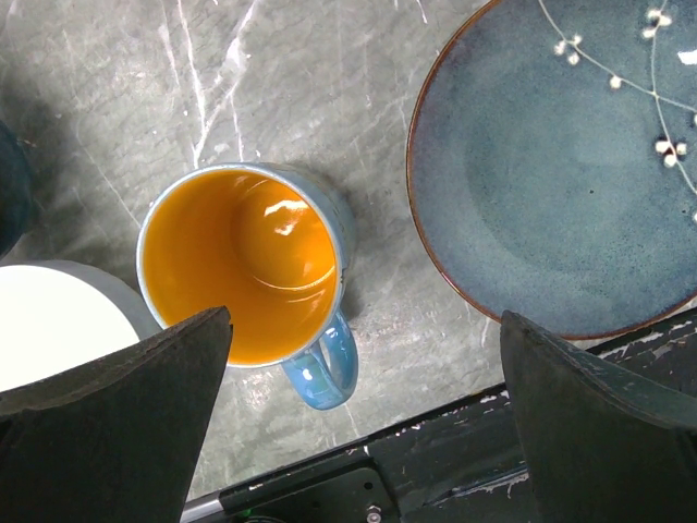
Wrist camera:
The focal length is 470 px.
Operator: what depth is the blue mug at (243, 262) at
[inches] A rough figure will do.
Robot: 12 in
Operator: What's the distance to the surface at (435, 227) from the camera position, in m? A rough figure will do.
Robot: 0.28 m
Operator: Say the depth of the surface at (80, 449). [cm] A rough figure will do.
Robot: 8 cm
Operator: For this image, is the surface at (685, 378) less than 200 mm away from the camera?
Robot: no
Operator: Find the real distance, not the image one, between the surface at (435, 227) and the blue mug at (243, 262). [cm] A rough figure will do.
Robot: 12 cm
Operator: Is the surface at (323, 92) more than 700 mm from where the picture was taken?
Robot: no
